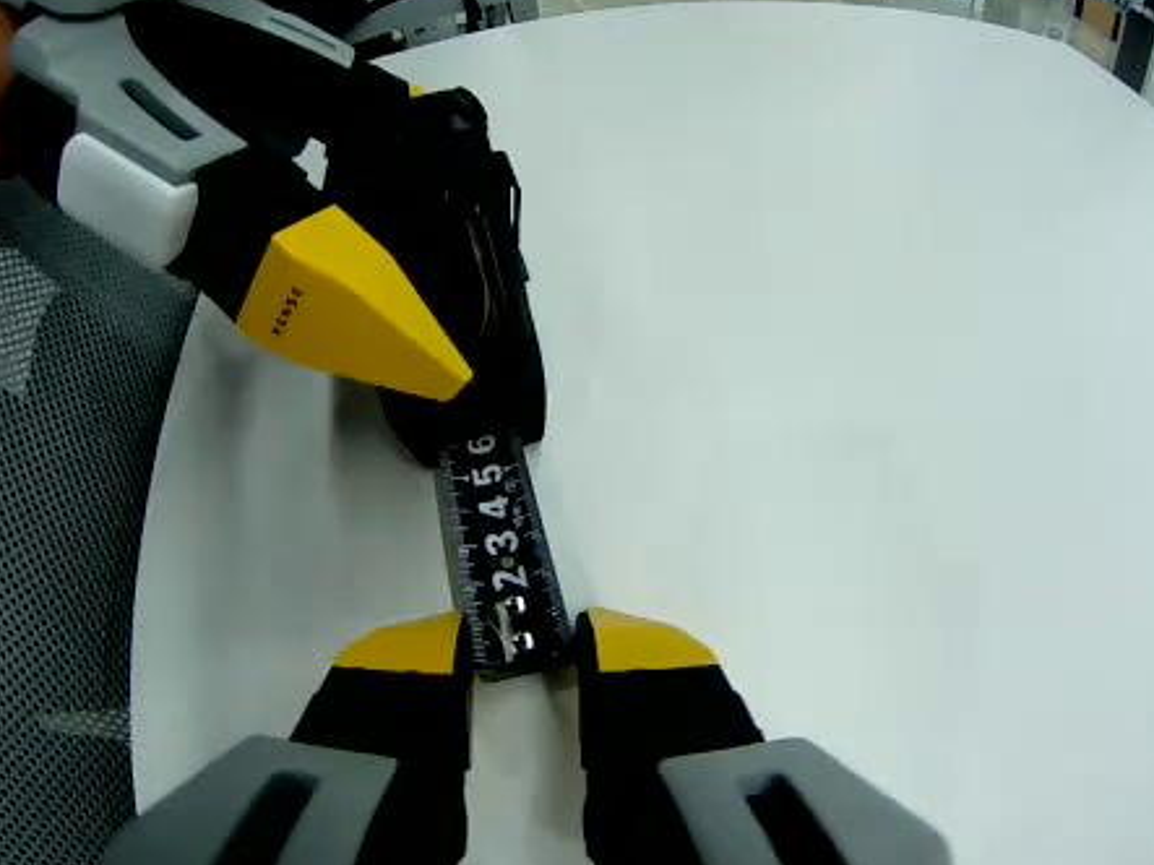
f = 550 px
the tape measure seen at (x=506, y=590) est. width: 2 cm
